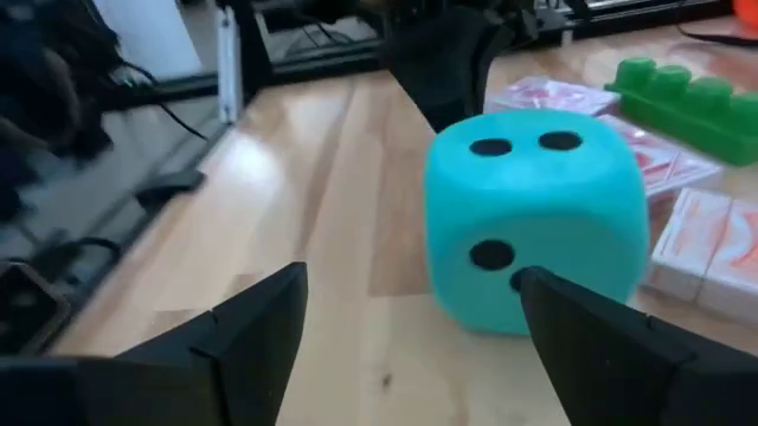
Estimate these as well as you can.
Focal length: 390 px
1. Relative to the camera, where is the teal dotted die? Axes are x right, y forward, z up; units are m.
(0.054, 0.132, 0.009)
